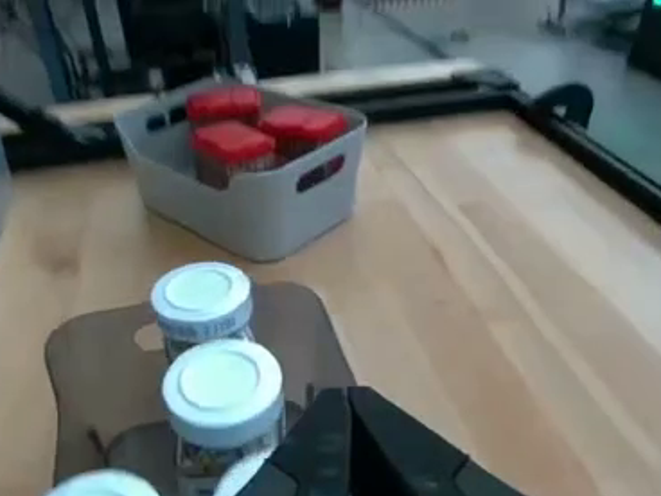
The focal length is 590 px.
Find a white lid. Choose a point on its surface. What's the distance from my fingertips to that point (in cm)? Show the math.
Where the fingertips would meet: pixel (338, 422), depth ~ 10.9 cm
White lid: pixel (223, 376), depth ~ 22.0 cm
Forward = object depth - fingertip depth = 22.0 - 10.9 = 11.1 cm
Right of the fingertips ~ -3.2 cm
Down from the fingertips ~ 0.2 cm
Straight-line distance = sqrt(forward**2 + right**2 + down**2) = sqrt(11.1**2 + (-3.2)**2 + 0.2**2) = 11.6 cm
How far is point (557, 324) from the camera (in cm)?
39.9
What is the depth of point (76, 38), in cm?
227.1
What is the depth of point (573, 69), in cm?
315.5
